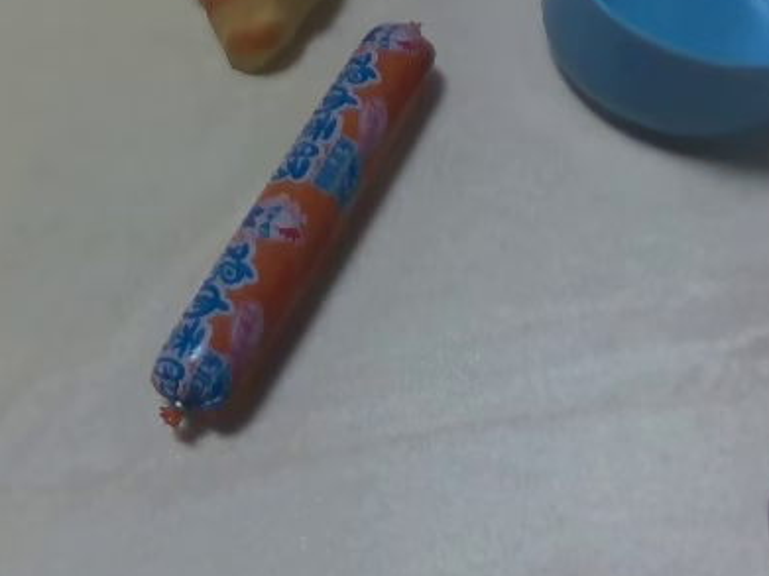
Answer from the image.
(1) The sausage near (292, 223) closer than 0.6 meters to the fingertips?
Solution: yes
